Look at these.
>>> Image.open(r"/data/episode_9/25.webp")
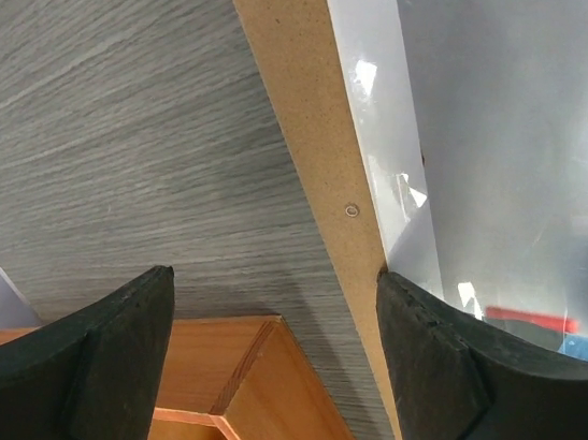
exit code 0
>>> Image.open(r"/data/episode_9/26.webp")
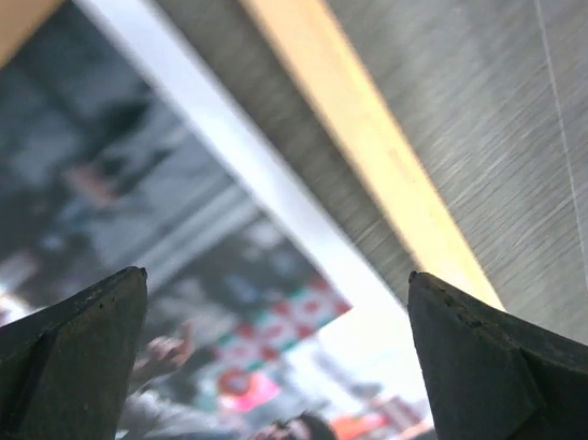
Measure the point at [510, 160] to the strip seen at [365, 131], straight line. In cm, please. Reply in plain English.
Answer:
That's roughly 6.1 centimeters.
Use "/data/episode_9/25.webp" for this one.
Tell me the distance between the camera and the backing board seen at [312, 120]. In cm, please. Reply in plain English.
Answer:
It's 13.0 centimeters away.
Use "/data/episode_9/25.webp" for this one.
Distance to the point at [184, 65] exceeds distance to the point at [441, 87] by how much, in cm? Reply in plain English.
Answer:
2.8 centimeters, approximately.
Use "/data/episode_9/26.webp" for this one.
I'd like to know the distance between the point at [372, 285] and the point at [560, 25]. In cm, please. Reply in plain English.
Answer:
I get 12.2 centimeters.
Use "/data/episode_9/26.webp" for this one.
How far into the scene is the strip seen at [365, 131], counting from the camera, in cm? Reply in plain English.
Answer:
Looks like 17.8 centimeters.
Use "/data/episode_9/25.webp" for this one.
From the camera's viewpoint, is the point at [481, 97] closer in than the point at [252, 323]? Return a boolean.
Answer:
true
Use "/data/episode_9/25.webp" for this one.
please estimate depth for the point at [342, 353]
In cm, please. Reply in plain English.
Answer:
18.9 centimeters or so.
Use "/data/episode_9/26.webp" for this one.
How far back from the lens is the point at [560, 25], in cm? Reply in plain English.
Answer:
Close to 16.5 centimeters.
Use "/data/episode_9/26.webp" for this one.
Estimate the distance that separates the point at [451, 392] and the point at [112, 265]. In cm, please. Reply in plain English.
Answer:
Looks like 14.9 centimeters.
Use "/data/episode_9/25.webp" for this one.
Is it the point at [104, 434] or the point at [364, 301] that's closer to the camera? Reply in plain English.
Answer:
I'd say the point at [104, 434].
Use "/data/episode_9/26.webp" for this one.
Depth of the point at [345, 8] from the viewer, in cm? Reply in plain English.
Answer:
The point at [345, 8] sits about 16.1 centimeters away.
